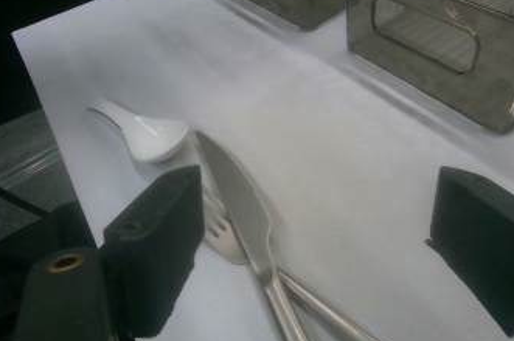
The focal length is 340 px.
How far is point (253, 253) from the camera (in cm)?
18.7
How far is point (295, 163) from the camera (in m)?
0.230
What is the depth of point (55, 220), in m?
0.316
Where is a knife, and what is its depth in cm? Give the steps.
Location: (247, 213)
Endpoints: (242, 244), (269, 232)
Apparent size = √((269 - 242)² + (244 - 232)²) = 30 px
Real size ≈ 1.7 cm
Distance = focal length × real size / apparent size = 340 × 1.7 / 30 = 19.3 cm
